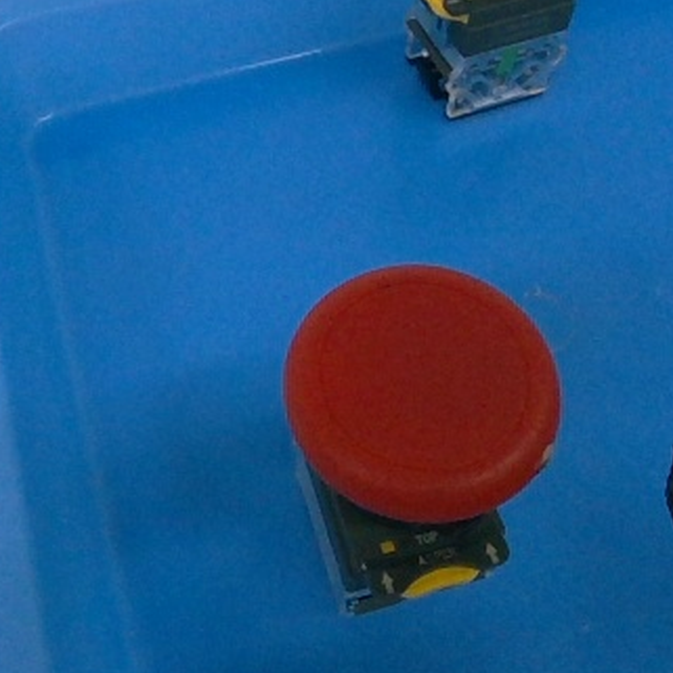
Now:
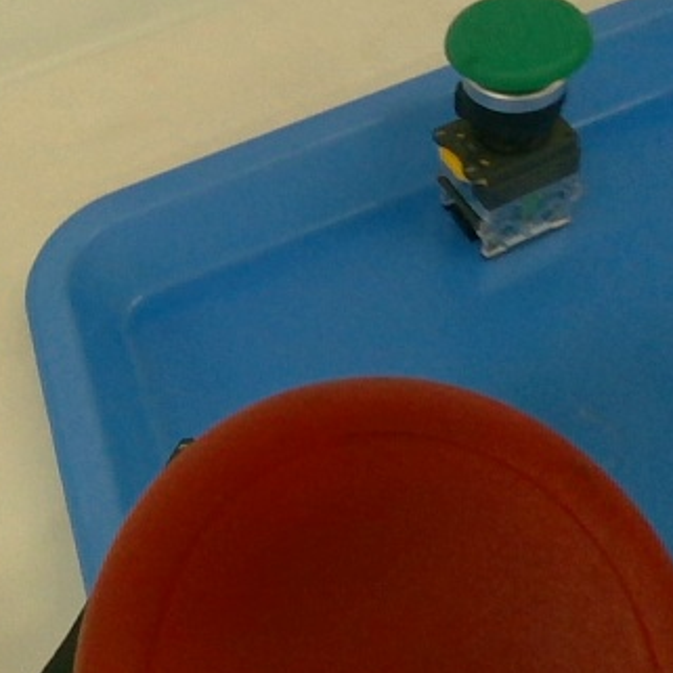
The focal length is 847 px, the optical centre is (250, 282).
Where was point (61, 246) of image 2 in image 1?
out of view
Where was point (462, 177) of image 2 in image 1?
[441, 11]
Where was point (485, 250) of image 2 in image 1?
[450, 110]
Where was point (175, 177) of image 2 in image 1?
out of view
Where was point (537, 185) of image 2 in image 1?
[521, 36]
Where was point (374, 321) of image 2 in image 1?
[317, 172]
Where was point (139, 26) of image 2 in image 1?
out of view
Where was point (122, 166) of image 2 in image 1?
out of view
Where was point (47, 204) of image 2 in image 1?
out of view
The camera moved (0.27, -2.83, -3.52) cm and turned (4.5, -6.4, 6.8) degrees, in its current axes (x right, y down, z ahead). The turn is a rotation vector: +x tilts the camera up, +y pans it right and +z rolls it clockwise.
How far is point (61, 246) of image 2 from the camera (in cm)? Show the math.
Match in image 1: out of view, so can't triangulate
Depth ≈ 27.4 cm
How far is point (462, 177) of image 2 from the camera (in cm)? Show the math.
Match in image 1: (441, 11)
Lens distortion: small
With the camera's turn undone = (441, 11) rotated by (-4.5, 6.4, -6.8) degrees = (507, 49)
Disparity in y = 49 - 177 = -128 px
Pixels from centre = 49 - 282 = -233 px
Depth = (focal length · move down - pixels from centre · move ahead) / disparity = (847 · (-2.83) - (-233) · (-3.52)) / (-128) = (-2397.01 - 820.16) / (-128) = -3217.17 / (-128) = 25.1 cm
